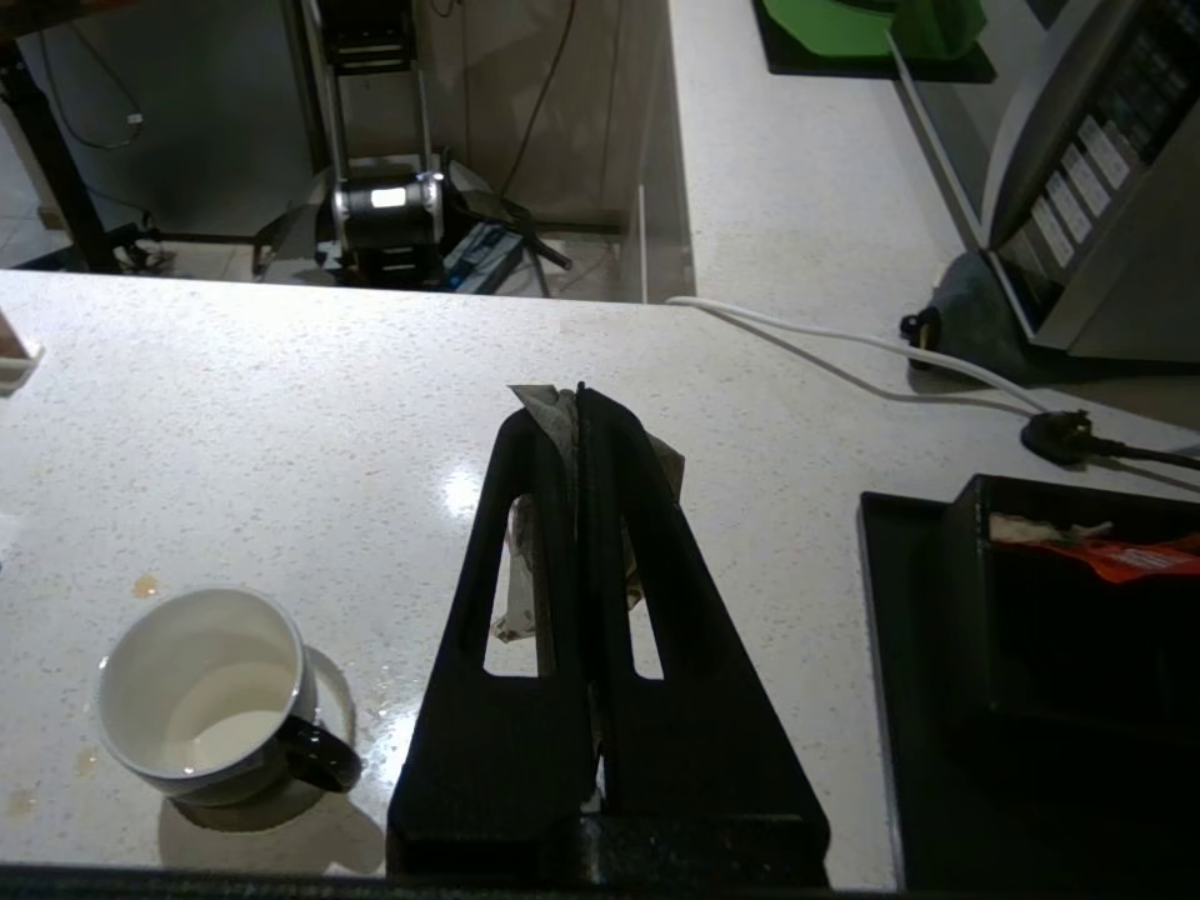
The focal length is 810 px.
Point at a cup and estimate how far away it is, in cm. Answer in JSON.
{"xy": [214, 729], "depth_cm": 41.7}
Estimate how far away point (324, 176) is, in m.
1.771
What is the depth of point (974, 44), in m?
0.808
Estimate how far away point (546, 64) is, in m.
1.587
